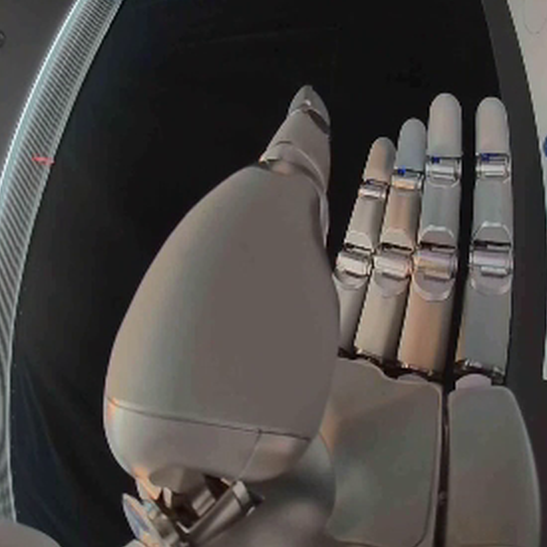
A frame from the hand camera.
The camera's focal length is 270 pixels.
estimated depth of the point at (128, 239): 31.4in
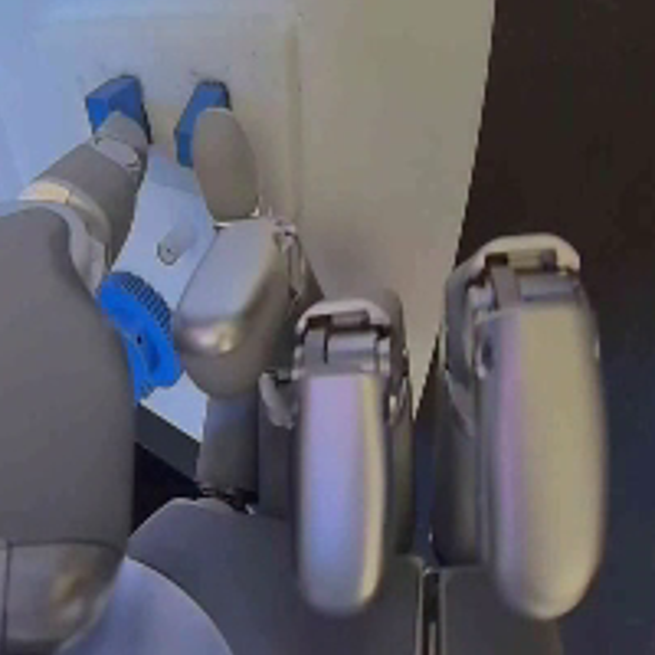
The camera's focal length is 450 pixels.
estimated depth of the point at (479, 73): 4.3in
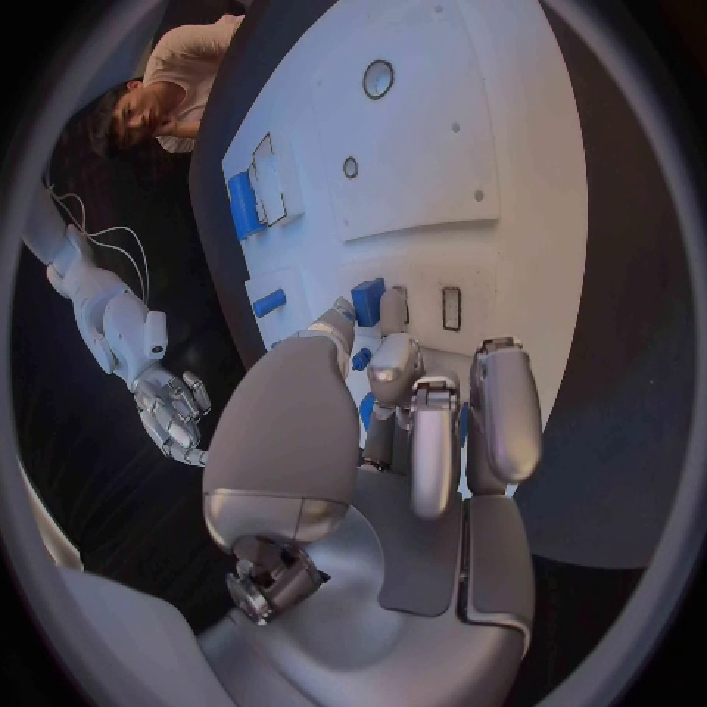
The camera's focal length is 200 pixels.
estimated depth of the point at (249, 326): 13.8in
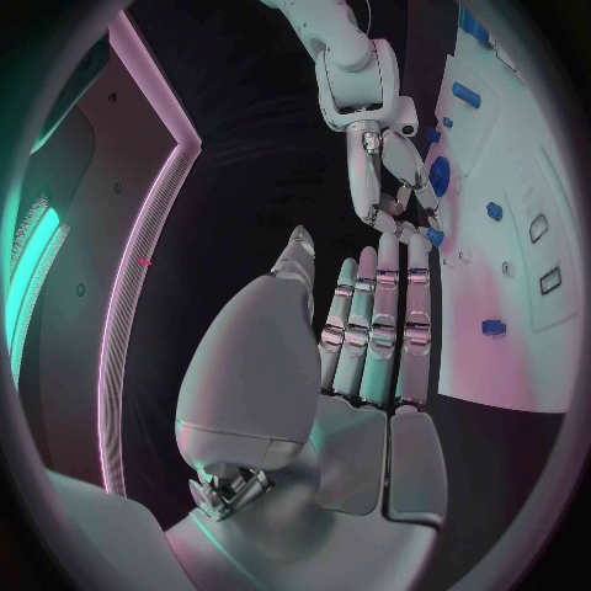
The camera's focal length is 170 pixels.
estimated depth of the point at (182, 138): 39.6in
